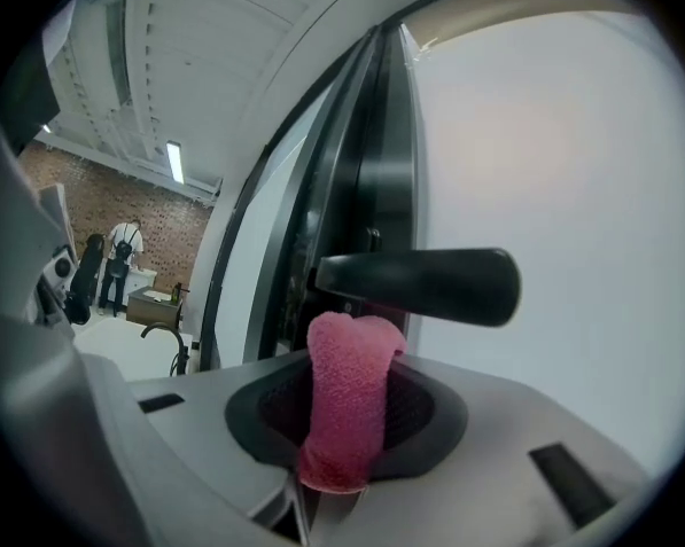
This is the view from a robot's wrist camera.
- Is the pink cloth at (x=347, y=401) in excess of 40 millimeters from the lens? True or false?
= True
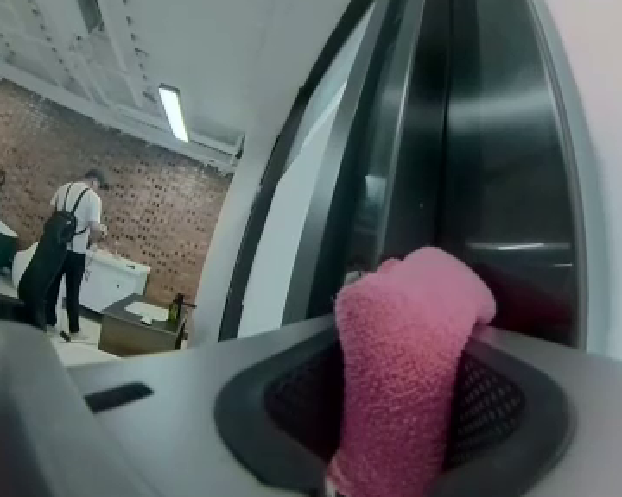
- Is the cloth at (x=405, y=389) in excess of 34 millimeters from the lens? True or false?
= True
